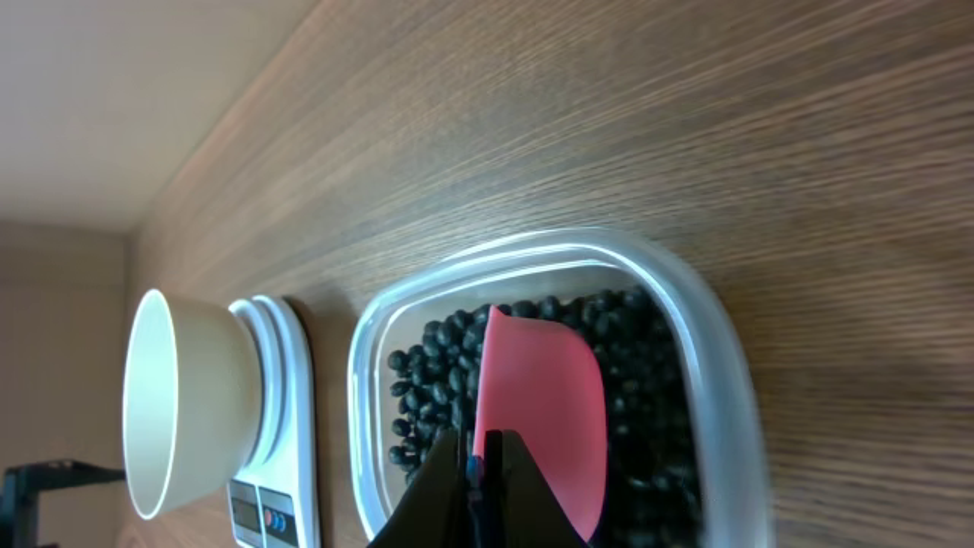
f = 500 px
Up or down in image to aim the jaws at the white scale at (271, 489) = down
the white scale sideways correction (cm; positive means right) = -16.9
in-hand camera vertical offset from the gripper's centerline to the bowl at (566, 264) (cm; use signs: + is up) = 1.2
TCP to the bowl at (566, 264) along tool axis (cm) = 6.5
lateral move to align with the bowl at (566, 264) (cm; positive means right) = 2.5
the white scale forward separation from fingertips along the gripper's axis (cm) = 21.1
